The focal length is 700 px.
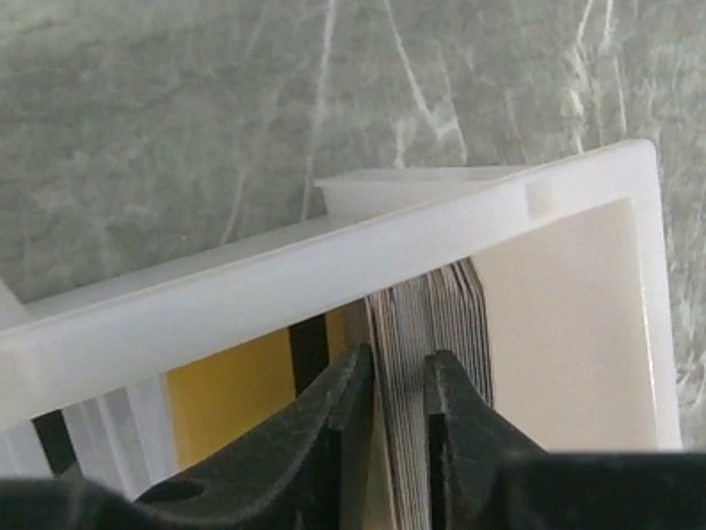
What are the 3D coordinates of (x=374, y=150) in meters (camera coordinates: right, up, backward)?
(0.006, 0.032, -0.198)

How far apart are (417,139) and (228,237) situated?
6.3cm

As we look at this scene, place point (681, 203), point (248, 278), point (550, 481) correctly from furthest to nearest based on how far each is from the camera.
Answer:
point (681, 203) → point (248, 278) → point (550, 481)

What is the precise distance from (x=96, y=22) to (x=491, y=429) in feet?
0.409

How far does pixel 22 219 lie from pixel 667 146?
0.225 metres

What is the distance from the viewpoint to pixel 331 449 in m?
0.095

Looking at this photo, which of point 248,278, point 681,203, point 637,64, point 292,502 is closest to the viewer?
point 292,502

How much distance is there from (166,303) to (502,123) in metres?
0.151

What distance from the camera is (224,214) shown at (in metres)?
0.178

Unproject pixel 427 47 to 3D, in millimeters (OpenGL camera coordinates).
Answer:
(22, 63, -203)

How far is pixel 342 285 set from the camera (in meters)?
0.111

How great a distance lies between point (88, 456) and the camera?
0.524 ft

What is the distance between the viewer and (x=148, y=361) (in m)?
0.098

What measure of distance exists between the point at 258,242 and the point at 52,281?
47mm

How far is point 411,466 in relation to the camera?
0.521 feet

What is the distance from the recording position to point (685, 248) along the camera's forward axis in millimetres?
276

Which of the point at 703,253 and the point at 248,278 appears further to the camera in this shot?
the point at 703,253

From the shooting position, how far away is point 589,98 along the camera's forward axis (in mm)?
239

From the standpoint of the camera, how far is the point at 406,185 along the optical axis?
158 millimetres

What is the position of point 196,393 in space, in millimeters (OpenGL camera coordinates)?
(-36, -30, -166)

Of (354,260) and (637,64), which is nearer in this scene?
(354,260)

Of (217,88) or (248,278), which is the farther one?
(217,88)

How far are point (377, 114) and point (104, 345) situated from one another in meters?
0.121
